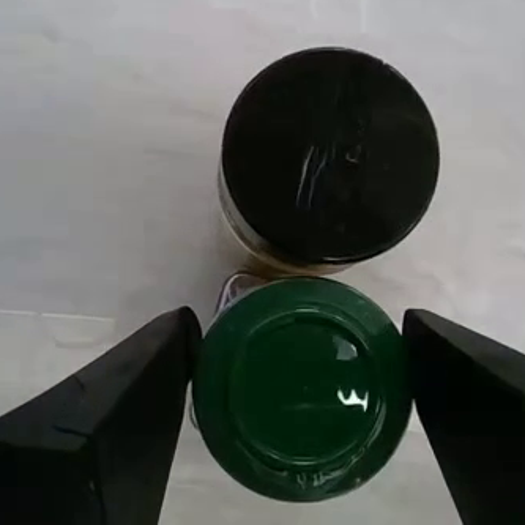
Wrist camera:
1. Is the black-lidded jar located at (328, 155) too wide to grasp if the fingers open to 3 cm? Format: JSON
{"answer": true}
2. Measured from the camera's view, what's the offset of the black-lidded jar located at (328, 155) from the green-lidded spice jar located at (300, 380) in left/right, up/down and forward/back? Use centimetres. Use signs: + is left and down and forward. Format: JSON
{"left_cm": -0.6, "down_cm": -4.2, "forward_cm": 0.3}
